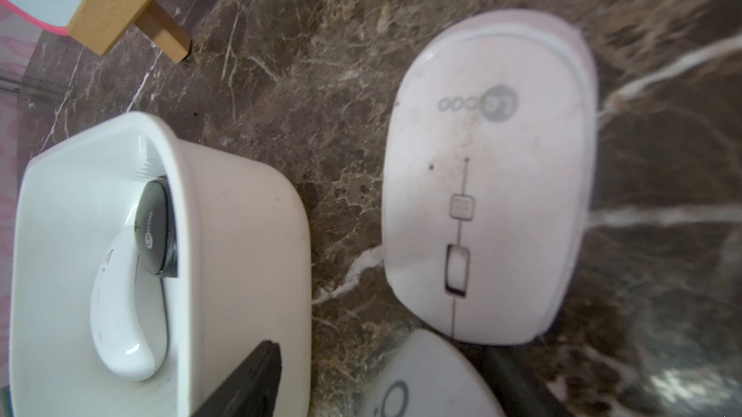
What is the lateral distance, with direction, from the gripper tips to the large white mouse seen at (487, 174)? 2.9 centimetres to the right
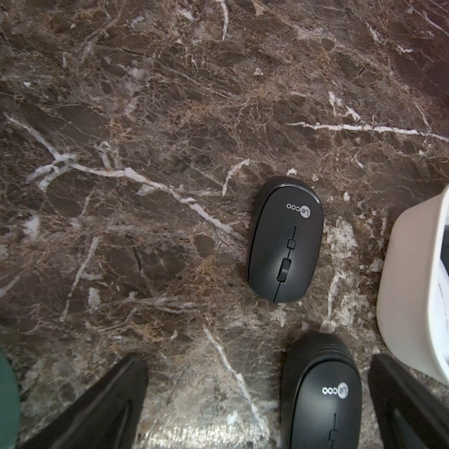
What is the lateral distance, with direction, from the gripper tips to the black mouse seen at (287, 219)? 2.2 centimetres to the right
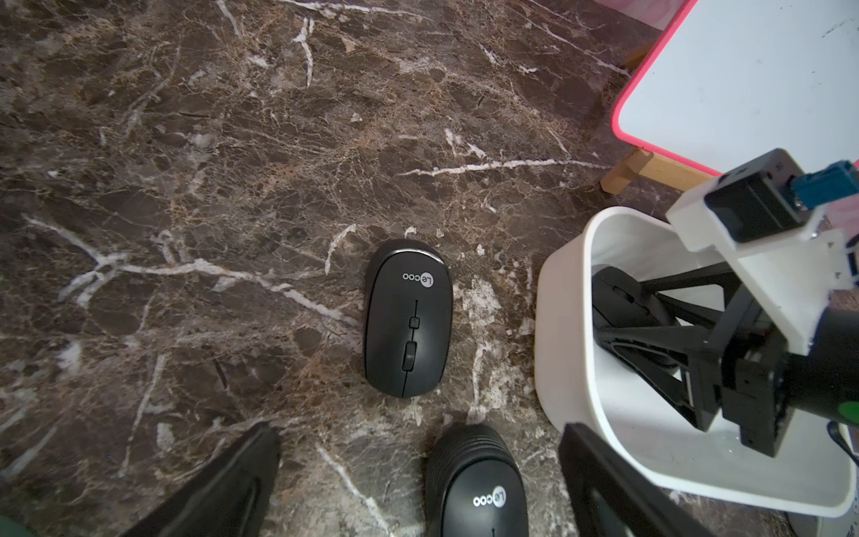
What is the lateral distance, with direction, from the gripper tips to the black mouse seen at (410, 289)? 0.6 centimetres to the left
